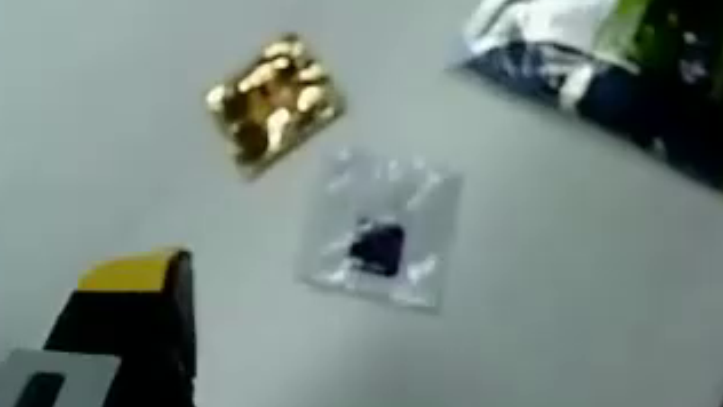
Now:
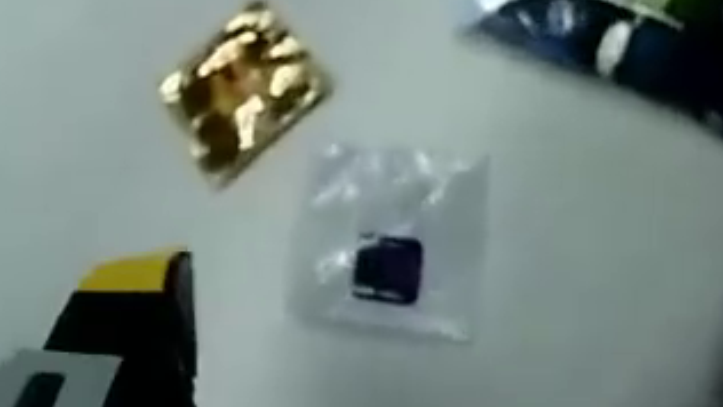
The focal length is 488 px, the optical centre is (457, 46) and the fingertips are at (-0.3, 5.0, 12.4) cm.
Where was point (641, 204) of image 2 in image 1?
[591, 216]
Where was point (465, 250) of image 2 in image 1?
[439, 237]
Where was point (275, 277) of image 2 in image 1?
[287, 251]
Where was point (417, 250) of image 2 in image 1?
[400, 234]
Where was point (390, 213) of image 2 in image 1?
[383, 207]
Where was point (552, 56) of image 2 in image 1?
[528, 92]
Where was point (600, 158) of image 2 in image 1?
[559, 177]
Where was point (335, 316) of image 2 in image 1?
[332, 282]
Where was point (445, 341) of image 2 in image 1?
[420, 309]
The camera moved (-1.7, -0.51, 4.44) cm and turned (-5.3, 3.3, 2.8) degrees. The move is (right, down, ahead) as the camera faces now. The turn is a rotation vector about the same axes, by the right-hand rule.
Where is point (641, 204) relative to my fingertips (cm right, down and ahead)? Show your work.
In image 1: (591, 216)
Lens distortion: too large to triangulate
Depth ≈ 15.2 cm
Right of the camera ≈ 6.3 cm
Down from the camera ≈ 5.4 cm
Offset = (right, down, depth) − fingertips = (6.3, 5.4, 15.2) − (-0.3, 5.0, 12.4) = (6.6, 0.4, 2.8) cm
Between the fingers? no
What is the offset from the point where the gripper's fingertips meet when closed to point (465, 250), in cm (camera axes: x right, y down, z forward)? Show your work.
In image 1: (439, 237)
Lens distortion: small
Without the rotation = (439, 237) rotated by (5.3, -3.3, -2.8) degrees = (420, 188)
Disparity in y = 188 − 250 = -62 px
Pixels from centre = 188 − 46 = 142 px
Depth = (focal length × move down − pixels from centre × move ahead) ÷ disparity = (488 × (-0.51) − 142 × 4.44) ÷ (-62) = (-248.88 − 630.48) ÷ (-62) = -879.36 ÷ (-62) = 14.2 cm
Right of the camera ≈ 0.3 cm
Down from the camera ≈ 6.3 cm
Offset = (right, down, depth) − fingertips = (0.3, 6.3, 14.2) − (-0.3, 5.0, 12.4) = (0.6, 1.3, 1.8) cm
Between the fingers? no
